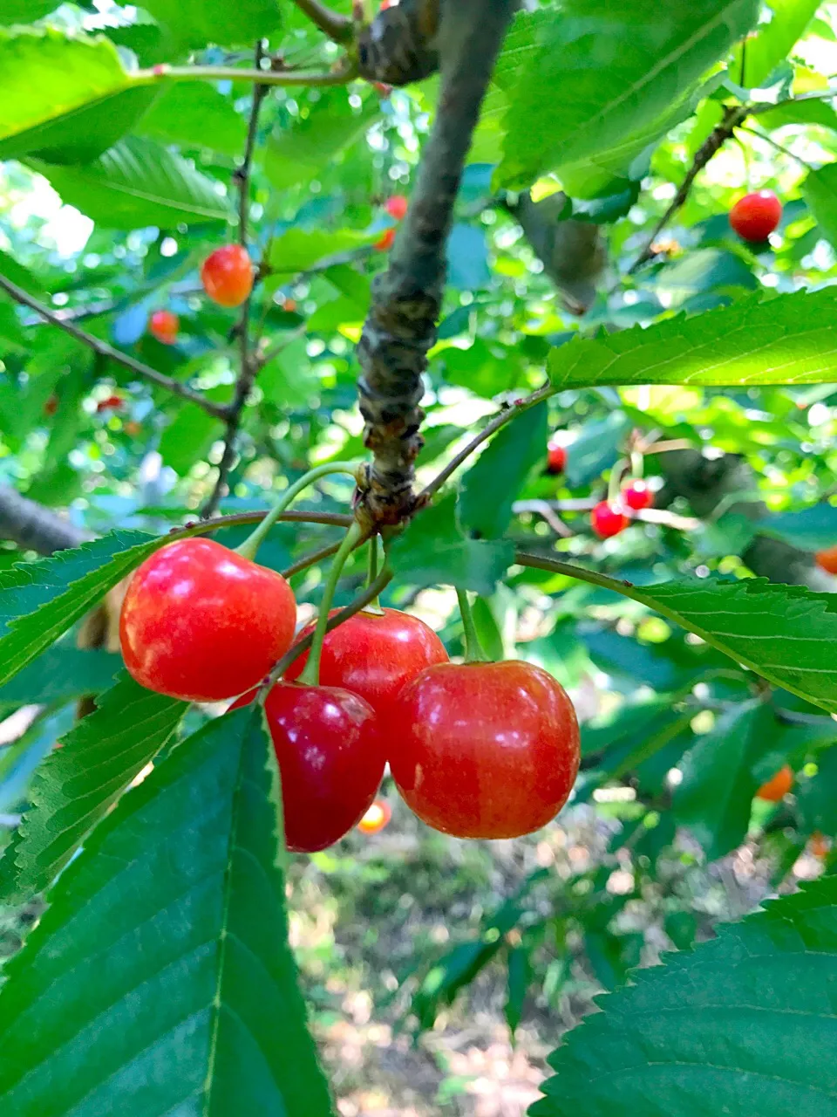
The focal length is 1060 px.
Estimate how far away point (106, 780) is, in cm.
13.1
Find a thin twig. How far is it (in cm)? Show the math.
Pixel: (244, 318)
Endpoints: (204, 518), (261, 39)
Size in pixels = sqrt((261 - 204)^2 + (518 - 39)^2) = 482 px
Real size ≈ 12.3 cm
Depth = focal length * real size / size in pixels = 1060 * 12.3 / 482 = 27.0 cm
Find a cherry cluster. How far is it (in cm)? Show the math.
Pixel: (355, 702)
Endpoints: (124, 602), (566, 797)
Size in pixels = sqrt((566 - 124)^2 + (797 - 602)^2) = 483 px
Real size ≈ 5.6 cm
Depth = focal length * real size / size in pixels = 1060 * 5.6 / 483 = 12.3 cm
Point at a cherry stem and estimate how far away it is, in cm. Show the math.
Pixel: (326, 603)
Endpoints: (305, 684), (353, 524)
Size in pixels = sqrt((353 - 305)^2 + (684 - 524)^2) = 167 px
Real size ≈ 2.0 cm
Depth = focal length * real size / size in pixels = 1060 * 2.0 / 167 = 12.7 cm
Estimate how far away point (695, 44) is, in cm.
10.9
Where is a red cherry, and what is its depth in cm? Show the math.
Pixel: (485, 747)
Endpoints: (384, 736), (576, 761)
Size in pixels = sqrt((576 - 384)^2 + (761 - 736)^2) = 194 px
Real size ≈ 2.3 cm
Depth = focal length * real size / size in pixels = 1060 * 2.3 / 194 = 12.6 cm
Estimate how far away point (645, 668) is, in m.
0.257
